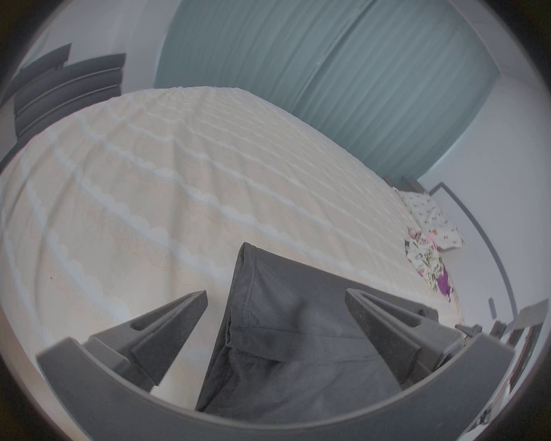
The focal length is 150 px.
Estimate the distance from the camera to point (356,153). (in centimeters) Just the number.
136.6
Estimate depth: point (174,133). (in centimeters) Just the number.
22.3
How far are point (174,133) and point (251,307) from each other in centimeters? Just the number.
31.3
Which would the camera see as farther away: point (251,307) or point (197,153)?
point (197,153)
How far away from the viewer does point (357,180) sit in centimeters? Just the number.
61.2
Is point (349,121) less than 180 cm out from the lens? (Y/N)
Y.
What distance separates point (162,108) from the camera in centimeters? Just the number.
26.4
